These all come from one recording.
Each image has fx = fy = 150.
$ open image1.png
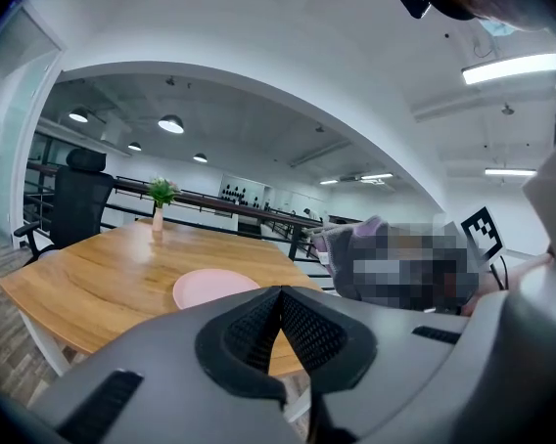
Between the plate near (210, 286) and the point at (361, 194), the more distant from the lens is the point at (361, 194).
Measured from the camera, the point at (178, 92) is eight feet away.
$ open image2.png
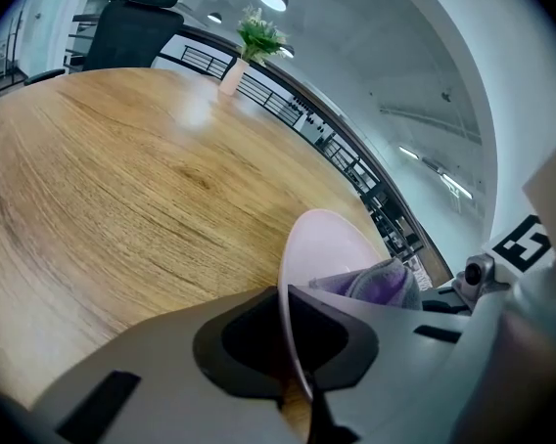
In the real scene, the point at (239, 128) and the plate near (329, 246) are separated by one foot, point to point.
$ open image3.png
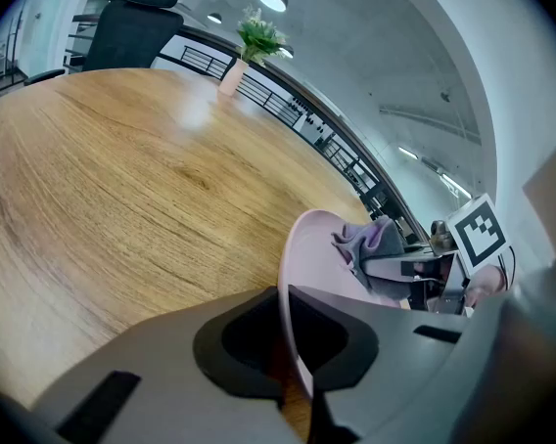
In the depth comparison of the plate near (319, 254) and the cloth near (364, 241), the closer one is the plate.
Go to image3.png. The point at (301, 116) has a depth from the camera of fifteen feet.
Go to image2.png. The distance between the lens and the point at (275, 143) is one foot.
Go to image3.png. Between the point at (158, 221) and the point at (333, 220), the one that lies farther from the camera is the point at (333, 220).
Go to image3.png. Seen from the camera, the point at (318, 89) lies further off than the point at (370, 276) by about thirteen feet.
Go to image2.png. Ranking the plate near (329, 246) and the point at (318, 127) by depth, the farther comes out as the point at (318, 127).
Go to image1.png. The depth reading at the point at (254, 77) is three feet.
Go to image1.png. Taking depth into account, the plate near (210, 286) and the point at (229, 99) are thirteen feet apart.
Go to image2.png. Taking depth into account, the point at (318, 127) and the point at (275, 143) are nineteen feet apart.
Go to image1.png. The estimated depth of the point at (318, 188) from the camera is nineteen feet.
